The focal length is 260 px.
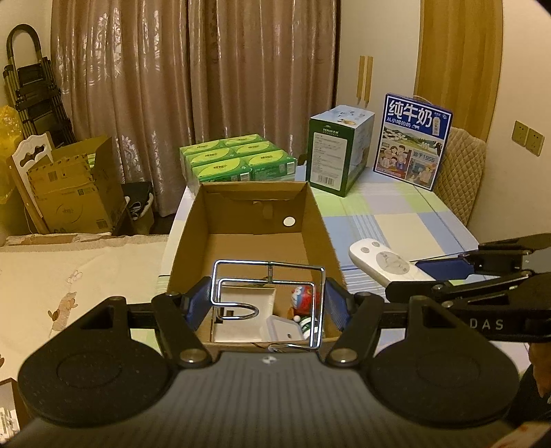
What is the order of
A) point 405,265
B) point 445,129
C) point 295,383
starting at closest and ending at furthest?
point 295,383 < point 405,265 < point 445,129

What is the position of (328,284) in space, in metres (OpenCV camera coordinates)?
(0.033, 0.036, 0.136)

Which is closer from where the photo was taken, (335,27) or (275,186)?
(275,186)

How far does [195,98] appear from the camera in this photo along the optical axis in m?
1.341

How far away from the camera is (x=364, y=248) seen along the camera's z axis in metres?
0.215

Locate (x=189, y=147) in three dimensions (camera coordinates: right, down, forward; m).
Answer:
(-0.239, -0.215, 0.725)

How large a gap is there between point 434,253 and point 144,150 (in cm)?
173.8

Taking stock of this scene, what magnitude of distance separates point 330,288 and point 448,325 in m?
0.070

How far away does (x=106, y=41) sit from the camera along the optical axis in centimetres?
105.8

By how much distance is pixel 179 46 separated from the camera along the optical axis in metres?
1.176

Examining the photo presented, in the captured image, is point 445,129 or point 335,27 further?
point 335,27

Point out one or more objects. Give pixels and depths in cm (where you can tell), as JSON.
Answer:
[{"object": "cardboard box", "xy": [251, 221], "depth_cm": 54.4}, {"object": "wire rack", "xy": [270, 281]}]

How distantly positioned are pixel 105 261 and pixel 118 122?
103.5 centimetres

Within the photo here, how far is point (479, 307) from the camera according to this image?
9.2cm

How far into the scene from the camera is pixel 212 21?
1124mm

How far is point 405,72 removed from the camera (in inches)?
29.04

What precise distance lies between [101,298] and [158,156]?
1140mm

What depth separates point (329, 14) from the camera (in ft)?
3.756
